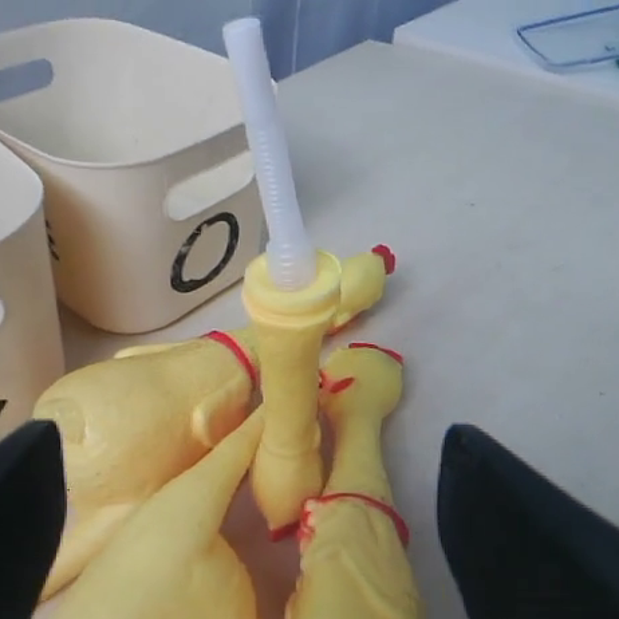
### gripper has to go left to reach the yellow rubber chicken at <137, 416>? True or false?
true

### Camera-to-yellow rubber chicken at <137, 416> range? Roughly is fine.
Estimated at 322 millimetres.

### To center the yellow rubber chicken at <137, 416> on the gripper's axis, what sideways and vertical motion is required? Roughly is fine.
It's 55 millimetres left and 98 millimetres down in the gripper's frame.

